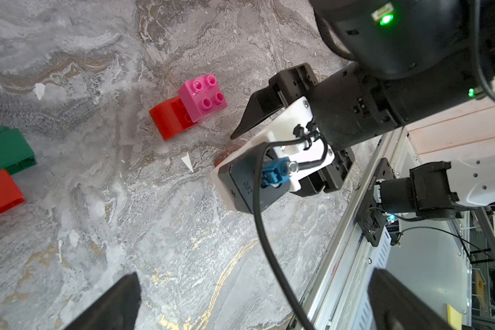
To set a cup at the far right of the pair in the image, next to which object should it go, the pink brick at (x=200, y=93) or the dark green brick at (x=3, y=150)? the pink brick
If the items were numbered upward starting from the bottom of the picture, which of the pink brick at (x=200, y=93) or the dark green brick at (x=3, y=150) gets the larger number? the pink brick
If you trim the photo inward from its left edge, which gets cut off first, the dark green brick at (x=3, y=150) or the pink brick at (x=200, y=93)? the dark green brick
